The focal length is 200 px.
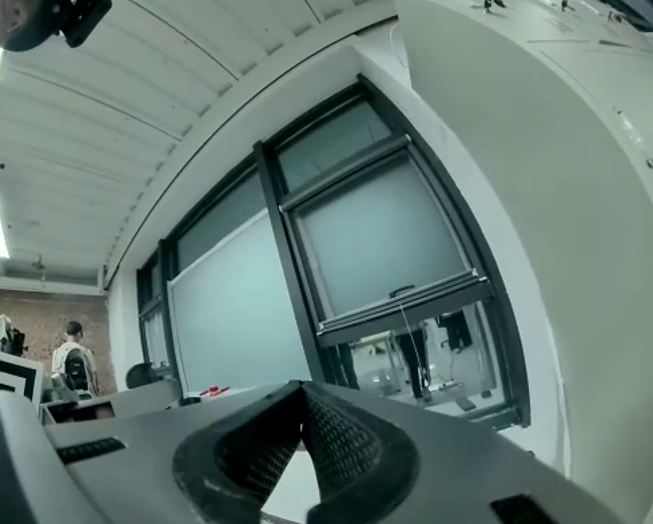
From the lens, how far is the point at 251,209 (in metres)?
1.52

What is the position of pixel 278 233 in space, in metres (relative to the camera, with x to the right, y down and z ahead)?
(-0.279, -0.172, 1.159)

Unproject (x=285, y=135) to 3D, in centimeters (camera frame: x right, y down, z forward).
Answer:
(-29.8, -99.2, 143.9)

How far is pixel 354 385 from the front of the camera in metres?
1.02

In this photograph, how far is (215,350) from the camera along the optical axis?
135.9 centimetres

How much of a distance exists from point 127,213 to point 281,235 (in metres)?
2.10

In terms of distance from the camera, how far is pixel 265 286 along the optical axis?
4.108 feet

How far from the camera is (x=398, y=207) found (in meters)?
1.02

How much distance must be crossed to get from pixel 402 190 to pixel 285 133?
1015 mm

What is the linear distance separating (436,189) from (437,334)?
2.305ft

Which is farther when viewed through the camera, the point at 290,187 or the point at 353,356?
the point at 290,187

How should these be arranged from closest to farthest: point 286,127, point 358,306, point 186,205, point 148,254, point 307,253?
1. point 358,306
2. point 307,253
3. point 286,127
4. point 186,205
5. point 148,254

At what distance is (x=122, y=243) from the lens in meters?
1.85

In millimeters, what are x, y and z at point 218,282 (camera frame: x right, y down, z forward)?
(-860, 155, 1461)

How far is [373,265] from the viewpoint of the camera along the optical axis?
3.362ft

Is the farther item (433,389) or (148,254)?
(148,254)

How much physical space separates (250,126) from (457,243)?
151.9 centimetres

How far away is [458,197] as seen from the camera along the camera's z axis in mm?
811

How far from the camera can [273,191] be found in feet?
4.07

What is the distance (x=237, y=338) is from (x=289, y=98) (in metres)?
1.74

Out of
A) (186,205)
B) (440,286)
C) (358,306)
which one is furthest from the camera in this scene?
(186,205)

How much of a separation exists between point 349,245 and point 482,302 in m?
0.76

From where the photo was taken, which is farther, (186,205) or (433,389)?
(186,205)
